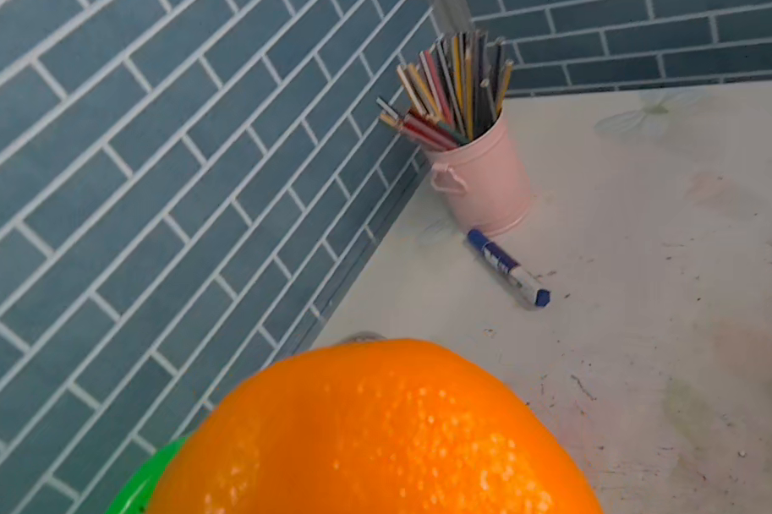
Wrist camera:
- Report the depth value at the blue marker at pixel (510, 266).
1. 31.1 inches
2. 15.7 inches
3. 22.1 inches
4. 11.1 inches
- 3.
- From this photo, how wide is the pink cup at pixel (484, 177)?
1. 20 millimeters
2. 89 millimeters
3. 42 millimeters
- 2.
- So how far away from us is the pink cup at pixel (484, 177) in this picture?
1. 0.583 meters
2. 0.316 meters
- 1.
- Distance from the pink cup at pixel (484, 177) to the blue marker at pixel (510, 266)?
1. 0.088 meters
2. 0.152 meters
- 1.
